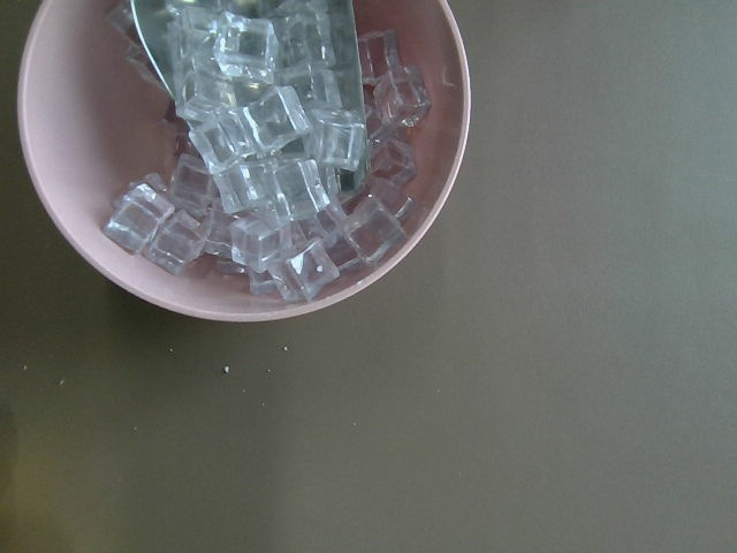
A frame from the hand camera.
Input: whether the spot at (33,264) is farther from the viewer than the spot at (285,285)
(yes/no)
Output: yes
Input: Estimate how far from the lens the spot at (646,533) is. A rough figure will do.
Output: approximately 324 millimeters
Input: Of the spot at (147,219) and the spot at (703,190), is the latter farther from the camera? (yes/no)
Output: yes
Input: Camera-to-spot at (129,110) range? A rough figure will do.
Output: approximately 294 millimeters
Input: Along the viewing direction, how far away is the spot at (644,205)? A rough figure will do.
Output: approximately 336 millimeters
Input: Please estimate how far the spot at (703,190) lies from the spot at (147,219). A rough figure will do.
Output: approximately 331 millimeters
